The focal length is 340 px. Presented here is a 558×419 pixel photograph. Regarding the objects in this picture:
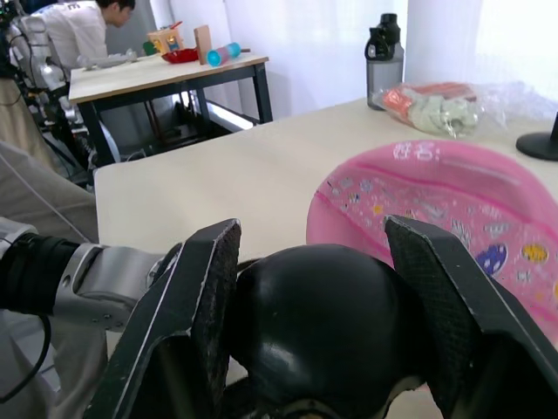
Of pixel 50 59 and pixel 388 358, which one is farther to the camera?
pixel 50 59

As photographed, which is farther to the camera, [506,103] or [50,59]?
[50,59]

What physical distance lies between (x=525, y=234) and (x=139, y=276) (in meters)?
0.251

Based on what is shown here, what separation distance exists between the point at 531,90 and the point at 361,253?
68.2 cm

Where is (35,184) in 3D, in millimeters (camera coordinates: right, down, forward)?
(-446, -42, 624)

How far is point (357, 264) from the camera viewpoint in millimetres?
79

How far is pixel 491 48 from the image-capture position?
699 mm

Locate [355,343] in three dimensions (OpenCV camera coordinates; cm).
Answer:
(1.4, 2.5, 6.4)

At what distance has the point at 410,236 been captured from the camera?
7.9cm

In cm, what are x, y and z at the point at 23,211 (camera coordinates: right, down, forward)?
(-45.8, 0.8, 61.1)

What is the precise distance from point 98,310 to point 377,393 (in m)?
0.241

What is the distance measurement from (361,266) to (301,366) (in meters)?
0.027

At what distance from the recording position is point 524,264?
0.577 ft

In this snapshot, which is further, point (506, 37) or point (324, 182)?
point (506, 37)

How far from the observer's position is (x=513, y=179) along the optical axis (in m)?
0.200

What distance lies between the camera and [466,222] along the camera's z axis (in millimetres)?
216

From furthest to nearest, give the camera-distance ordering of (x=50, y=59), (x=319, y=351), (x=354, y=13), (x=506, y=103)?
(x=50, y=59) > (x=354, y=13) > (x=506, y=103) > (x=319, y=351)

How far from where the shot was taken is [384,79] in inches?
29.67

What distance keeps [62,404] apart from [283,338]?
0.917 metres

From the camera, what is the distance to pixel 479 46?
71.7 centimetres

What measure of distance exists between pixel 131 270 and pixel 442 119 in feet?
1.846

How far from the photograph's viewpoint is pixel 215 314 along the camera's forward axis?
2.72 inches

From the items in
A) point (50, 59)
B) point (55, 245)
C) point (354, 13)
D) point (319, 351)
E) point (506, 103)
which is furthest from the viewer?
point (50, 59)
